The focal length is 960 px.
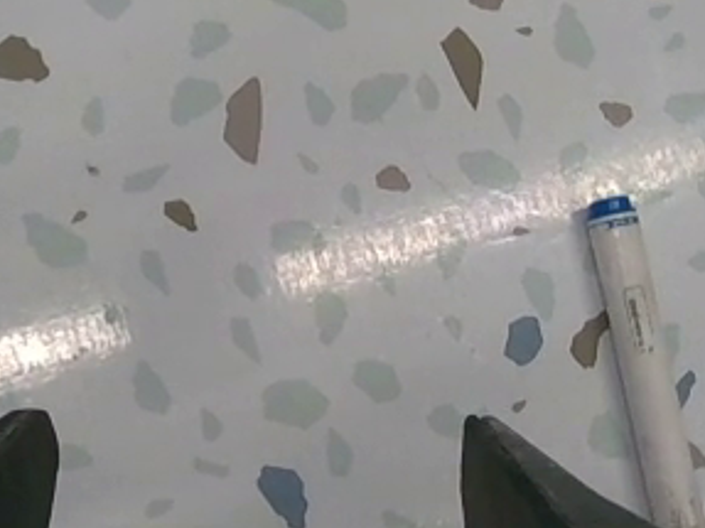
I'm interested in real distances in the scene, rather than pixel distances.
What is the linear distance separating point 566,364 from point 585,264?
33 mm

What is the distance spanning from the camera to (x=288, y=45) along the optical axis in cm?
30.8

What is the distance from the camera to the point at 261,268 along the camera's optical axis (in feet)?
0.98

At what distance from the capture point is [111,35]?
300 mm

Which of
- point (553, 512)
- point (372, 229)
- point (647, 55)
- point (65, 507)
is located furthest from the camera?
point (647, 55)

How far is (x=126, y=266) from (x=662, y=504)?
17.9cm

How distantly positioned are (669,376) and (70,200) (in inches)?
7.59

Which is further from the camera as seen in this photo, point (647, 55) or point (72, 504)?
point (647, 55)

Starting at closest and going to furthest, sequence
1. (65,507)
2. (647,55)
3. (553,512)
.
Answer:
(553,512) < (65,507) < (647,55)

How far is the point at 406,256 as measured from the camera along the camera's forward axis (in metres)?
0.30

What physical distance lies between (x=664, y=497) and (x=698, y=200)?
0.320 feet

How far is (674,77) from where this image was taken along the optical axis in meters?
0.32

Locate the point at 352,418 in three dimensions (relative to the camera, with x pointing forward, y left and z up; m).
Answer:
(0.296, 0.000, -0.048)

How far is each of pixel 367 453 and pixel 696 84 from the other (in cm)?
16.4

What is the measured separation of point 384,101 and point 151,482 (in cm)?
13.9

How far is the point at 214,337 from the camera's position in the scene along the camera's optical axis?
293mm

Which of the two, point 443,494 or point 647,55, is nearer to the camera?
point 443,494

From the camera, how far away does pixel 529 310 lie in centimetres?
30.8

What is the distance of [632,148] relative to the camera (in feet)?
1.05

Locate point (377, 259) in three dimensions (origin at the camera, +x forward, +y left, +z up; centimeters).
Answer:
(30.3, -0.7, 0.1)

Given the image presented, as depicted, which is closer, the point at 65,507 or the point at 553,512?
the point at 553,512

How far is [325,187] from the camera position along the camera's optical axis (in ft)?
1.00

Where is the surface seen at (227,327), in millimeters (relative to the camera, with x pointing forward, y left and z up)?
(294, 39, -20)
